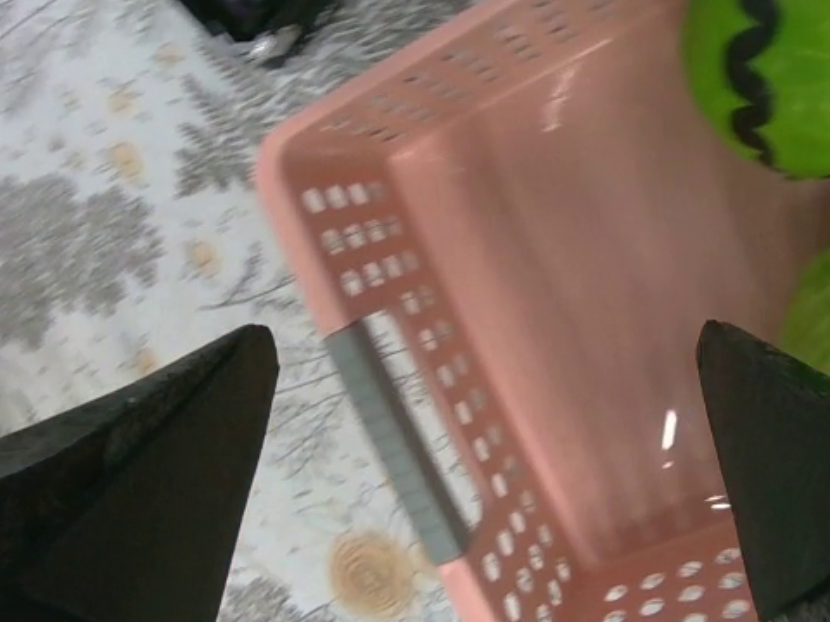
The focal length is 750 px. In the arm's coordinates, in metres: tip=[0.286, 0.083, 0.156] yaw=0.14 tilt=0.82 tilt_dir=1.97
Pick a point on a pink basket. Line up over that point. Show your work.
Pink basket: pixel (516, 203)
Spot straight below the gripper: (592, 264)
Offset right in the image ≈ -0.030 m
Offset up in the image ≈ 0.024 m
Image right, in the arm's axes = (cos(yaw), sin(yaw)) = (cos(0.14), sin(0.14)) = (0.990, 0.140)
Image up, in the arm's axes = (-sin(yaw), cos(yaw)) = (-0.140, 0.990)
Move = offset right × image right + offset up × image up = -0.030 × (0.990, 0.140) + 0.024 × (-0.140, 0.990) = (-0.033, 0.020) m
Goal = tip + move = (0.286, 0.083) + (-0.033, 0.020) = (0.253, 0.103) m
Length of the move = √((-0.033)² + 0.020²) = 0.039 m
Lined up already (within 0.02 m)? 0.039 ≥ 0.02, so no
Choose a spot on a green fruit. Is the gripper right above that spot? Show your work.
Green fruit: pixel (825, 35)
Spot straight below the gripper: (592, 264)
Offset right in the image ≈ 0.070 m
Offset up in the image ≈ 0.070 m
Image right, in the arm's axes = (cos(yaw), sin(yaw)) = (cos(0.14), sin(0.14)) = (0.990, 0.140)
Image up, in the arm's axes = (-sin(yaw), cos(yaw)) = (-0.140, 0.990)
Move = offset right × image right + offset up × image up = 0.070 × (0.990, 0.140) + 0.070 × (-0.140, 0.990) = (0.059, 0.079) m
Goal = tip + move = (0.286, 0.083) + (0.059, 0.079) = (0.345, 0.162) m
Length of the move = √(0.059² + 0.079²) = 0.099 m
Lined up (within 0.02 m)? 0.099 ≥ 0.02, so no
